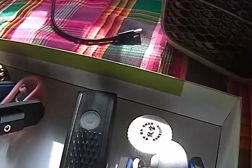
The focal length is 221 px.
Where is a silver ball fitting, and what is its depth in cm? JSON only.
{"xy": [172, 164], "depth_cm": 11.0}
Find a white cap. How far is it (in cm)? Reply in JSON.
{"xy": [150, 133], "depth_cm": 13.0}
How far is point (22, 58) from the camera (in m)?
0.159
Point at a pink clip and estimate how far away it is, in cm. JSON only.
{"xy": [27, 87], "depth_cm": 14.5}
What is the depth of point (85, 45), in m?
0.198
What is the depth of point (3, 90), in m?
0.137
